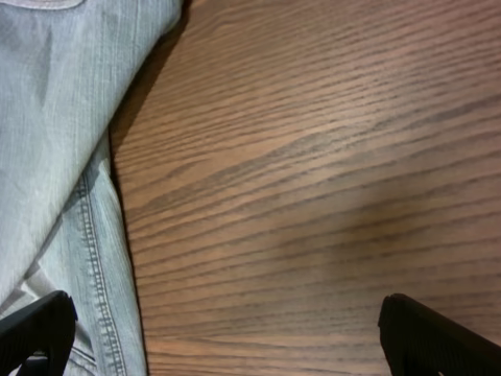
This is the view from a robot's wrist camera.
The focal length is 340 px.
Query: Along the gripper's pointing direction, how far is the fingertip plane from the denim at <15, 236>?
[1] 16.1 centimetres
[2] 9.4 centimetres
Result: 1
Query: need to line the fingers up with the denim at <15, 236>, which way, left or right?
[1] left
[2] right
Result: 1
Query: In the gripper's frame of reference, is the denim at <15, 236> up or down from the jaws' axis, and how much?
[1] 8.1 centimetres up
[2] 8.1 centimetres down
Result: 2
